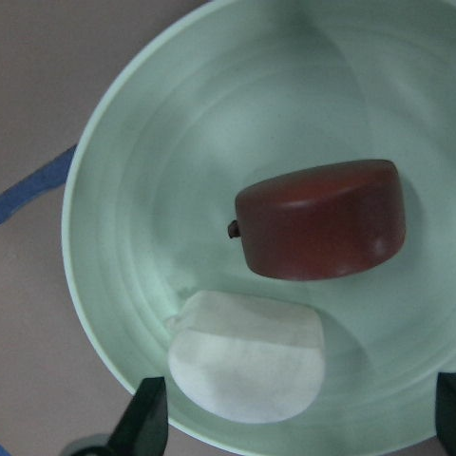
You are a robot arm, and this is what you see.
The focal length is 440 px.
Should a planner that only sees the left half of the picture be able to grasp the reddish-brown loaf-shaped bun located at 322,218?
[A] no [B] yes
A
Placing cropped thumbnails of the reddish-brown loaf-shaped bun located at 322,218 and the small white rounded bun located at 247,357 side by side in their original left-to-right order, which would be at the left end, the reddish-brown loaf-shaped bun located at 322,218 or the small white rounded bun located at 247,357?
[A] the small white rounded bun [B] the reddish-brown loaf-shaped bun
A
Compared with the reddish-brown loaf-shaped bun located at 322,218, does the small white rounded bun located at 247,357 have more room between it and the photo's top edge?
[A] no [B] yes
B
